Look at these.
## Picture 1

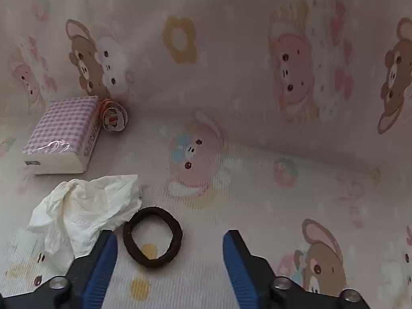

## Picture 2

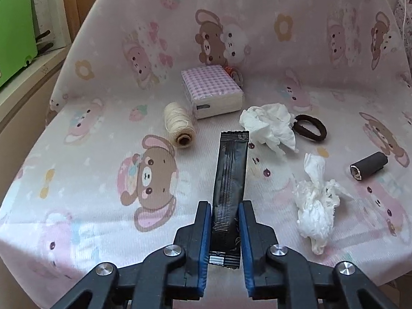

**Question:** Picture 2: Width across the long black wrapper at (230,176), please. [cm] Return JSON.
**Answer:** {"value_cm": 1.8}

